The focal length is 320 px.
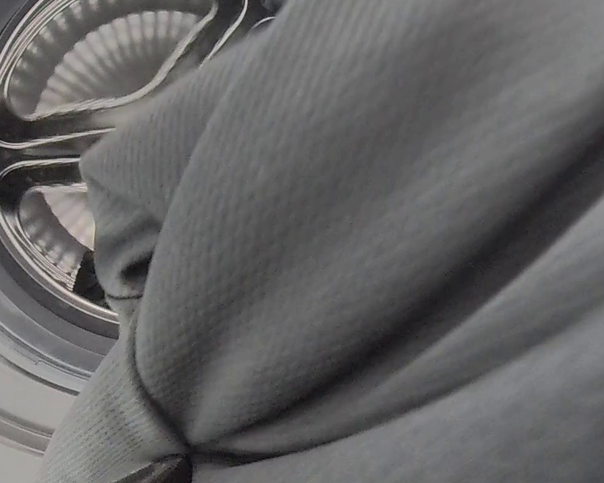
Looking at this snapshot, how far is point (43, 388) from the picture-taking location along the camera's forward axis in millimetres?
162

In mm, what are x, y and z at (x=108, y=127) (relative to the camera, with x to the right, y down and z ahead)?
(-241, -148, 372)

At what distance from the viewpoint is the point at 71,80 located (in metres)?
0.351

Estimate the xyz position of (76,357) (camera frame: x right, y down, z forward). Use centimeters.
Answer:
(-14.0, 6.5, 16.8)

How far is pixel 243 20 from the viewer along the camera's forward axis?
426 millimetres

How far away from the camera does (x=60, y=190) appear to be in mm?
379

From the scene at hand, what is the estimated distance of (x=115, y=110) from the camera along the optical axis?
14.75 inches

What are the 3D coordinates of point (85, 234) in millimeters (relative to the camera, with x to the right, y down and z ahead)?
(-301, -19, 410)

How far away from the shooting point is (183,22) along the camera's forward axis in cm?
39.7

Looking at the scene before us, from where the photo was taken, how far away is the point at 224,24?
41.7 cm

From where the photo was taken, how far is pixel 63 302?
20.5cm

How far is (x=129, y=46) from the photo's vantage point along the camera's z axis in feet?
1.223
